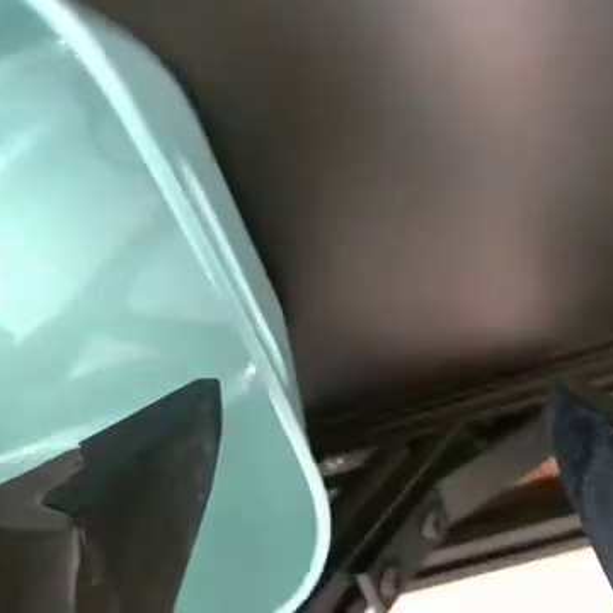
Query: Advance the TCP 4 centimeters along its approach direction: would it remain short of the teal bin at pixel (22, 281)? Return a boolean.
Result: true
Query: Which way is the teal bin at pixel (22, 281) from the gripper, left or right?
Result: left
